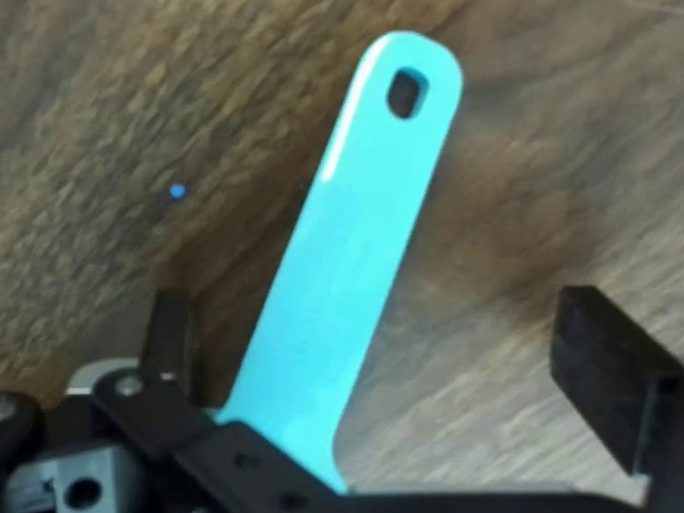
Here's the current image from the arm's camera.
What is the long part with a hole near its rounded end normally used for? Holding or hanging a utensil
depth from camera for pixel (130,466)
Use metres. 0.113
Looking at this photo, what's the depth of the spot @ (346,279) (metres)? 0.157
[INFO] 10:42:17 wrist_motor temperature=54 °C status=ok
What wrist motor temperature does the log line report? The log line reports a wrist motor temperature of 54 °C.
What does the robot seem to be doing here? Reaching for a utensil
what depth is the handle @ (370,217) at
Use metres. 0.155
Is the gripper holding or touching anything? The gripper's jaws are open and don't appear to be gripping anything, though one overlaps the turquoise item in view.
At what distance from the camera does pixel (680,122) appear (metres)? 0.170
